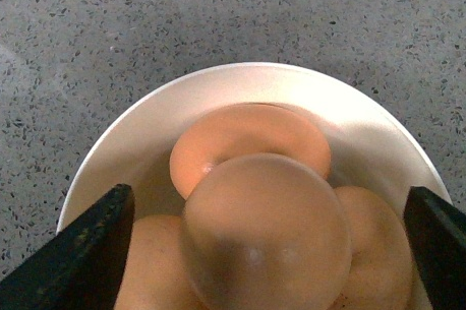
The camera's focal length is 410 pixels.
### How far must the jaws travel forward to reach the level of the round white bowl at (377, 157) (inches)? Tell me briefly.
1.3 in or so.

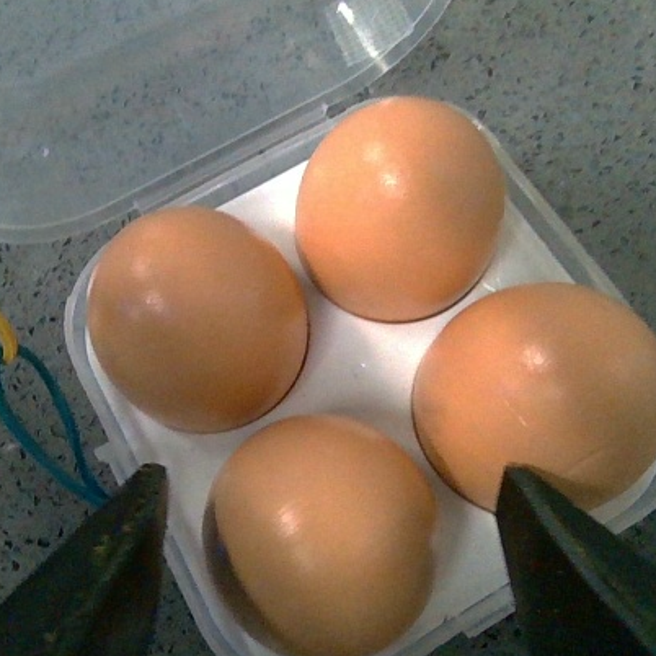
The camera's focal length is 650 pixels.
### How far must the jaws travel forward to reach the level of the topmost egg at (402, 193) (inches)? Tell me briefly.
1.5 in or so.

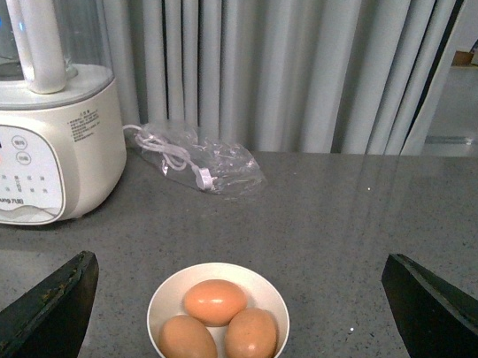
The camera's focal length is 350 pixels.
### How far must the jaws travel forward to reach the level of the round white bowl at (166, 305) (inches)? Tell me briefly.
5.7 in or so.

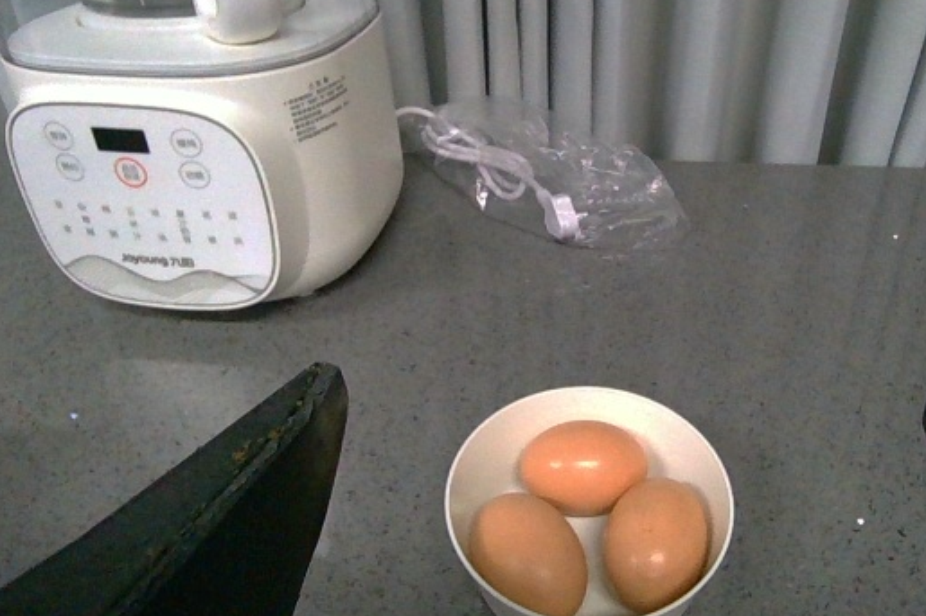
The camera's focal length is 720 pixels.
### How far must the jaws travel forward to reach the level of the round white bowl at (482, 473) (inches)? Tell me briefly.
5.7 in or so.

